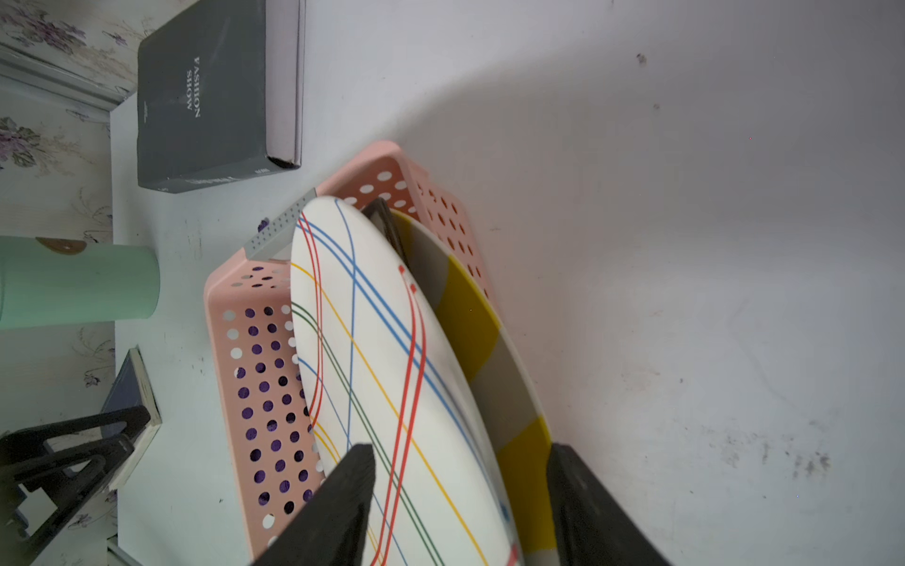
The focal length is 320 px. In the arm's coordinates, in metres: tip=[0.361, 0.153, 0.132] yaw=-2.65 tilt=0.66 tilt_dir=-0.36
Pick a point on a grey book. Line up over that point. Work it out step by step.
Grey book: at (221, 62)
Spot straight below the gripper: (547, 367)
Error right in the picture ≈ -0.317 m
Error up in the picture ≈ 0.263 m
Picture right, in the arm's axes = (cos(yaw), sin(yaw)) = (cos(-2.65), sin(-2.65)) = (-0.882, -0.472)
Picture up, in the arm's axes = (-sin(yaw), cos(yaw)) = (0.472, -0.882)
Move = error right * picture right + error up * picture up = -0.317 * (-0.882, -0.472) + 0.263 * (0.472, -0.882) = (0.404, -0.082) m
Goal = tip + move = (0.361, 0.153) + (0.404, -0.082) = (0.765, 0.071) m
Length of the move = sqrt(0.404^2 + (-0.082)^2) = 0.412 m
Lined up before moving (within 0.02 m)? 0.412 >= 0.02, so no
